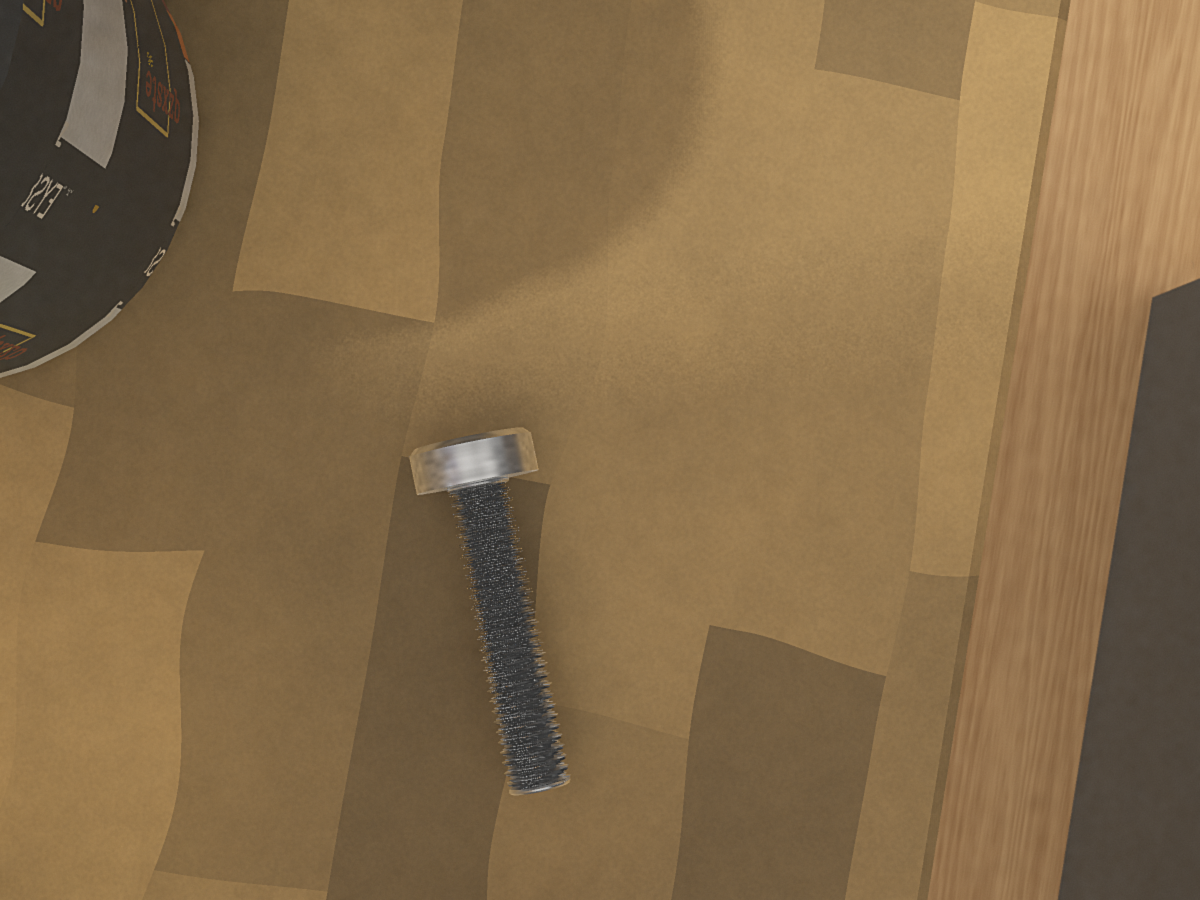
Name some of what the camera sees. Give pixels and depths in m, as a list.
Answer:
- bolt (500, 595): 0.289 m

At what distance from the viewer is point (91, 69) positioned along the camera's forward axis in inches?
9.34

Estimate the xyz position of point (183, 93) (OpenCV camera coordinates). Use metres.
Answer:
(-0.063, -0.054, 0.289)

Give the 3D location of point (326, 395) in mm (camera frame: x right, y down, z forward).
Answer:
(-43, -9, 304)

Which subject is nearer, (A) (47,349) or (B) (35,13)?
(B) (35,13)

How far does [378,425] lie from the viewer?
30.3 centimetres

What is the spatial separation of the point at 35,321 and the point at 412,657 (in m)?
0.078

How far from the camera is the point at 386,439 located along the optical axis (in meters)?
0.303

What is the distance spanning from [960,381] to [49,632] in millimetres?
149

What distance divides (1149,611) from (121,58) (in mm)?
989

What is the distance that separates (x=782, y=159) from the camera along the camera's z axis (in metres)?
0.305

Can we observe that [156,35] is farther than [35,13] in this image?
Yes

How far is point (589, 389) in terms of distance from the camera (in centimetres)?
30.4

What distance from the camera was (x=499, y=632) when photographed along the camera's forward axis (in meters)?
0.289

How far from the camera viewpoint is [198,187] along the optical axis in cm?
30.5

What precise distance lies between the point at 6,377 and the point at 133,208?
47 millimetres

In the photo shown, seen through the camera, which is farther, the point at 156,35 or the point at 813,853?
the point at 813,853

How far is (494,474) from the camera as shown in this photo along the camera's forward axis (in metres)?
0.285
